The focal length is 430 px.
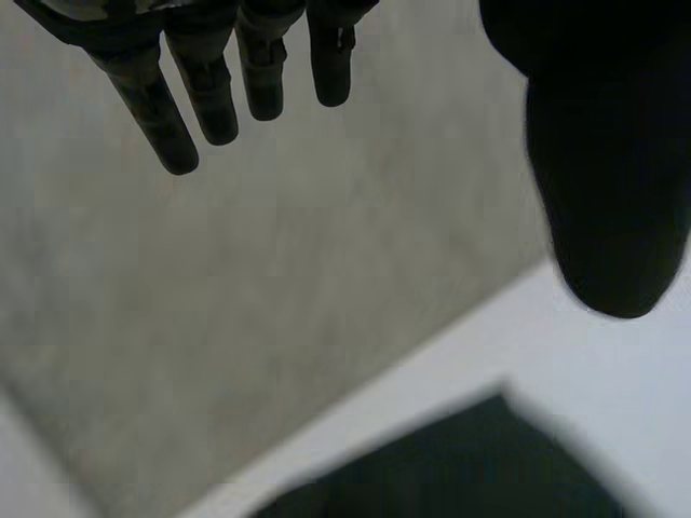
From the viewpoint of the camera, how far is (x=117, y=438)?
1.696 feet

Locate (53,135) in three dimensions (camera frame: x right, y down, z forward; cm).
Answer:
(-34.5, -15.0, 49.4)

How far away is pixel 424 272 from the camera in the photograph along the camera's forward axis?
2.084 feet

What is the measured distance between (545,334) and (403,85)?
0.397 meters

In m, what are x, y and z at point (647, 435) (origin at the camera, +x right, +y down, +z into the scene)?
(0.216, 0.124, 0.301)

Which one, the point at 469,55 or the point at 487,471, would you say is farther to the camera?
the point at 469,55

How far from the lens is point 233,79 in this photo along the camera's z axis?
1.806 feet

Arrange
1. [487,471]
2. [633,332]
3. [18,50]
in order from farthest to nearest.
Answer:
[18,50]
[633,332]
[487,471]

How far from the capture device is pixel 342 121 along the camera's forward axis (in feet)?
1.956

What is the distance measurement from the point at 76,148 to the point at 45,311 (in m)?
0.196

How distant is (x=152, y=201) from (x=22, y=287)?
175mm

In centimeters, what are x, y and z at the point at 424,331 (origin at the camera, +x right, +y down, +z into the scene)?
(11.7, 10.4, 63.6)

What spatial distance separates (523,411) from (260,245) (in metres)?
0.366

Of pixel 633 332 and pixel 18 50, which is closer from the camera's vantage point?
pixel 633 332

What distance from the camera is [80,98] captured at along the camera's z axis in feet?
1.647

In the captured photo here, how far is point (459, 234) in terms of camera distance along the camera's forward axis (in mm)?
652

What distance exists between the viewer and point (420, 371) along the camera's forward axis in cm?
57.5

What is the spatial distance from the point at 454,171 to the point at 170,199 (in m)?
0.408

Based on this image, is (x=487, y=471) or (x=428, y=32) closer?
(x=487, y=471)

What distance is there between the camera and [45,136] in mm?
492

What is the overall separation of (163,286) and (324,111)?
1.040 ft

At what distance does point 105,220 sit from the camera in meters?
0.511

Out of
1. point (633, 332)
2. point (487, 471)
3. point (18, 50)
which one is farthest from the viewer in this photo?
point (18, 50)
